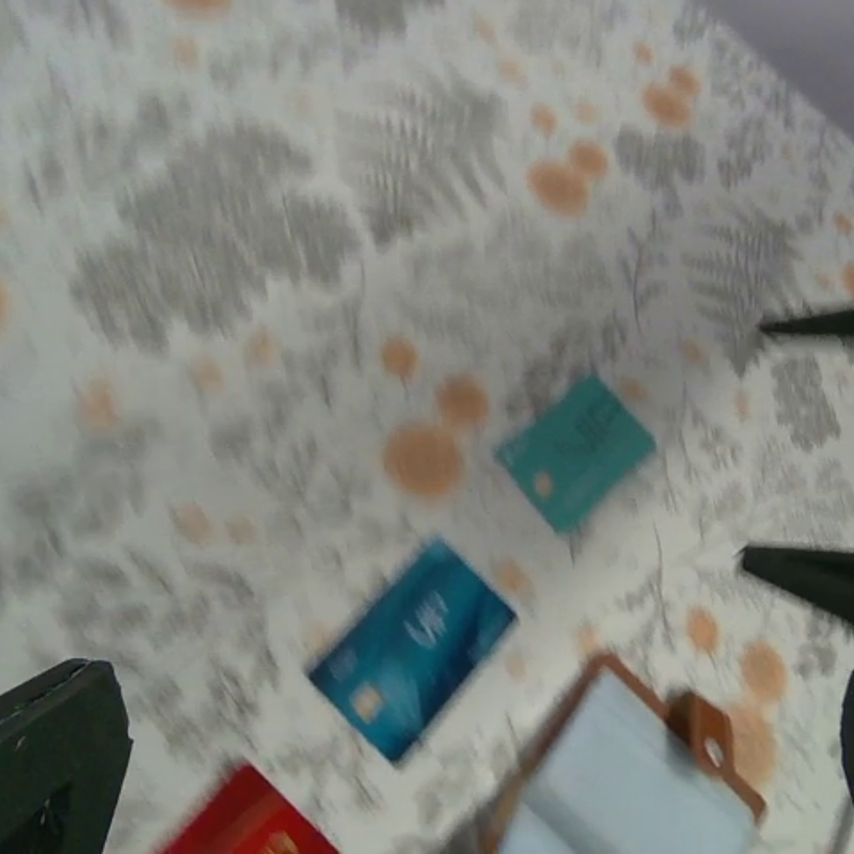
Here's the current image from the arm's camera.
Query: The thin card at (427, 630) left of the gripper? Reply YES or NO.
Result: YES
Query: For the fingers to point straight at the card holder at (701, 728), how much horizontal and vertical travel is needed? Roughly is fine.
Result: 10 centimetres to the right and 19 centimetres down to line up with the card holder at (701, 728).
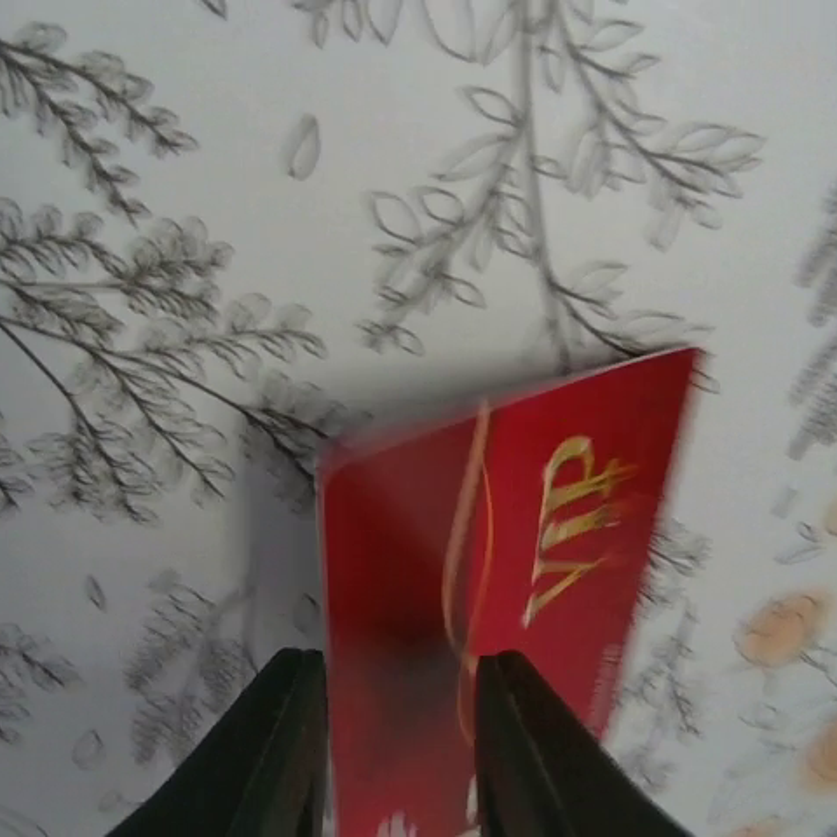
Query: The red card at (490, 506) left of the gripper? Reply YES or NO.
Result: NO
